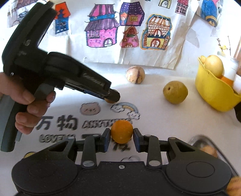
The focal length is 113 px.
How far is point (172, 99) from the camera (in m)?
0.228
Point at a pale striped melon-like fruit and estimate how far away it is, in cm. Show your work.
Pixel: (135, 74)
Edge pixels: (125, 75), (145, 75)
Span in pixels = 145 − 125 = 20 px
Real span ≈ 4.8 cm
Distance = focal length × real span ÷ span in pixels = 113 × 4.8 ÷ 20 = 27.1 cm
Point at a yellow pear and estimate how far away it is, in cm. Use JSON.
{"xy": [213, 66], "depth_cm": 19.0}
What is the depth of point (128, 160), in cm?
15.1
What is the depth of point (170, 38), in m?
0.247
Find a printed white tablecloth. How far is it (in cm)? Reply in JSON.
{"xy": [158, 120], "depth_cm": 20.9}
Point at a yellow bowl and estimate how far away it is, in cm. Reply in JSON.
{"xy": [211, 93], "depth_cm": 23.2}
